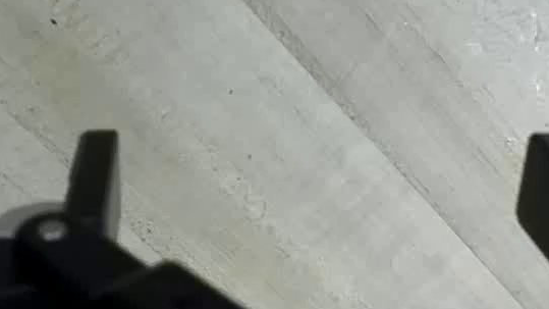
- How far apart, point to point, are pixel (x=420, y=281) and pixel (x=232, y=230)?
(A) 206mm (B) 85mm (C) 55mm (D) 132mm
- B
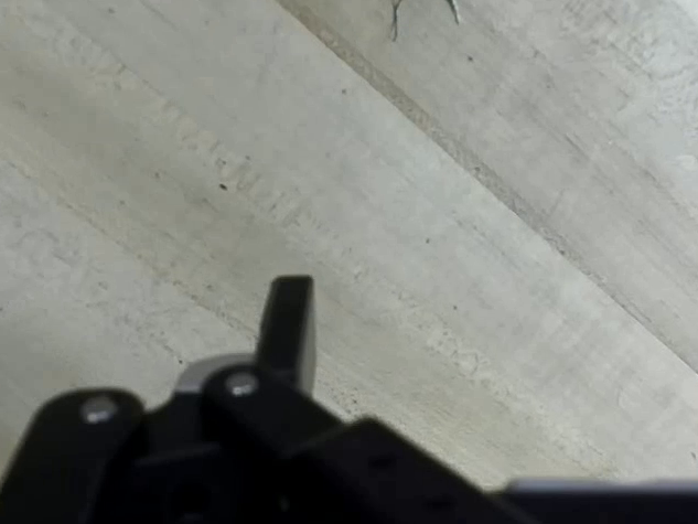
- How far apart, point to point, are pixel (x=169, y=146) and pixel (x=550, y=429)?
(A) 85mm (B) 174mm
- B
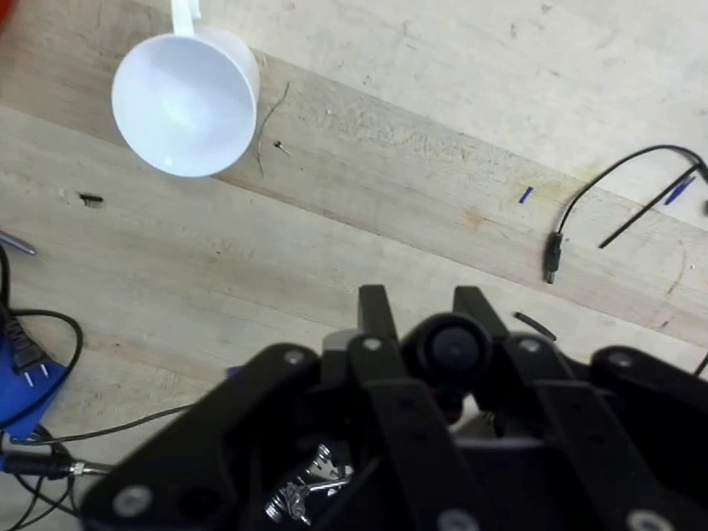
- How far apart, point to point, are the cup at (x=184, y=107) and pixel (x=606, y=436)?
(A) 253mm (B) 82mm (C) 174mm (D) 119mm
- A
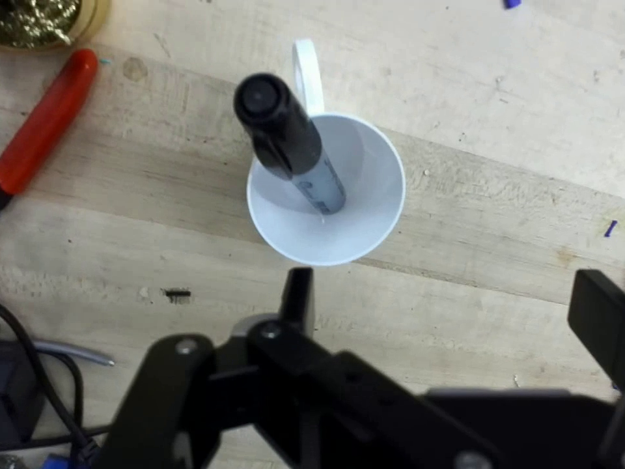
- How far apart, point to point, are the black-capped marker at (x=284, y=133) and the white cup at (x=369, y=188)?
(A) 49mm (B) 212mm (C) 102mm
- C
